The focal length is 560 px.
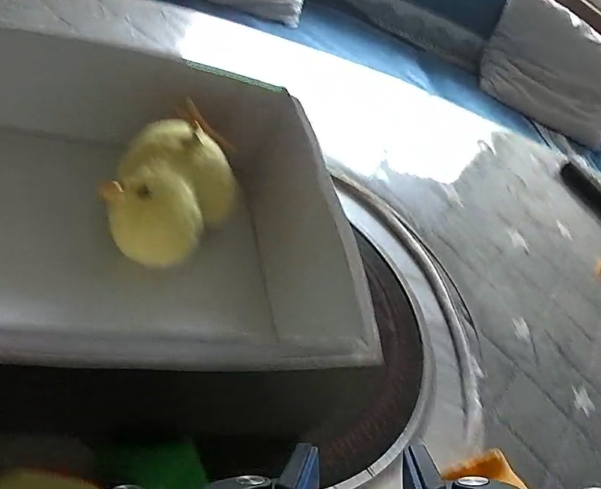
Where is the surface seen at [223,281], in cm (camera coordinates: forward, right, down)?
(29.5, -4.1, 1.9)

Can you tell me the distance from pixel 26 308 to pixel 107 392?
80mm

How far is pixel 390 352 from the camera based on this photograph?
31.6 cm

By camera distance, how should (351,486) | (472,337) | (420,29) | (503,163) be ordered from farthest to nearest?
(420,29) → (503,163) → (472,337) → (351,486)

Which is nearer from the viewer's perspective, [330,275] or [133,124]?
[330,275]

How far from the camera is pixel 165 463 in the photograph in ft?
0.640

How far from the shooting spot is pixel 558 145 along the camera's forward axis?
178.9cm

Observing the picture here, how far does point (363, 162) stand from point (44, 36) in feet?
0.870

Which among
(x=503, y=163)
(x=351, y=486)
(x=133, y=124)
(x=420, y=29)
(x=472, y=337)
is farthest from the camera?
(x=420, y=29)

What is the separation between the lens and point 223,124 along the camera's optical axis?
1.090ft

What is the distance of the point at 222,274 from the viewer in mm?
297

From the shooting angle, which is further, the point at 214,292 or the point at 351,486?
the point at 214,292

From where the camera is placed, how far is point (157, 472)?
0.626 feet

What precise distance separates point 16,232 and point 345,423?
0.192m

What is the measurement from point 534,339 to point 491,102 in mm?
1595

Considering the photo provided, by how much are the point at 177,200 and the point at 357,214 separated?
170mm

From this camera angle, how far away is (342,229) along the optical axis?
10.05 inches

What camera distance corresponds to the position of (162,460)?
0.196 m

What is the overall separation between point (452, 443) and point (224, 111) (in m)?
0.232

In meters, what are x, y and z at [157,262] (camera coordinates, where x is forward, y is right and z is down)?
(0.262, -0.068, 0.007)

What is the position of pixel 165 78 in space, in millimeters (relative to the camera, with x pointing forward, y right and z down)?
(302, -77, -95)

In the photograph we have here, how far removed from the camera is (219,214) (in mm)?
296

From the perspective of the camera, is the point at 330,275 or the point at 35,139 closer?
the point at 330,275
